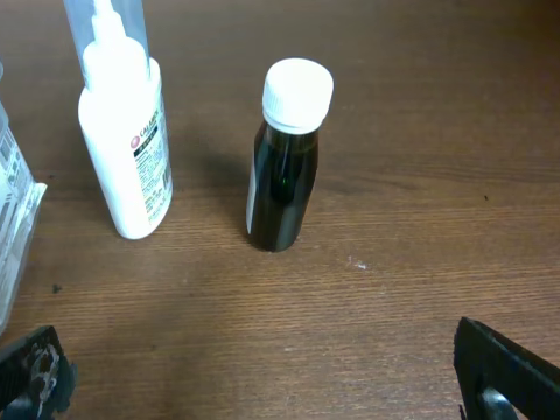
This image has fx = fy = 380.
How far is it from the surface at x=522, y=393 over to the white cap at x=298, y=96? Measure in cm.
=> 12.7
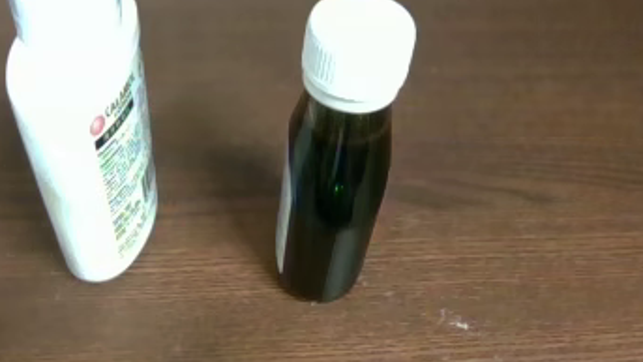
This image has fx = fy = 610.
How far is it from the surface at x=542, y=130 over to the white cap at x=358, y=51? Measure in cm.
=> 18.8
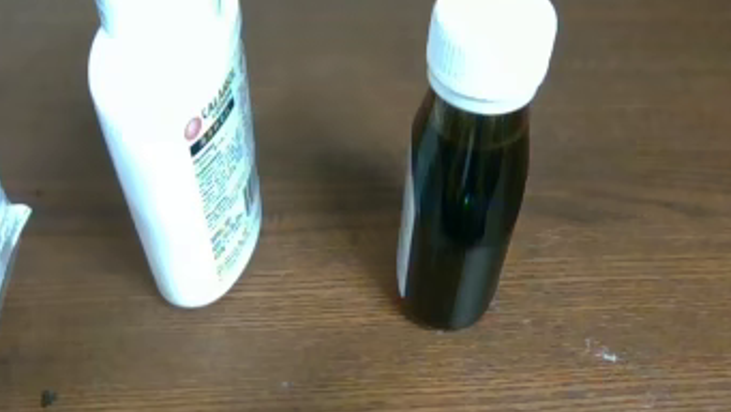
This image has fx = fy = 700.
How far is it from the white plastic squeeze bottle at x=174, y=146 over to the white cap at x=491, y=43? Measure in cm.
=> 8.4
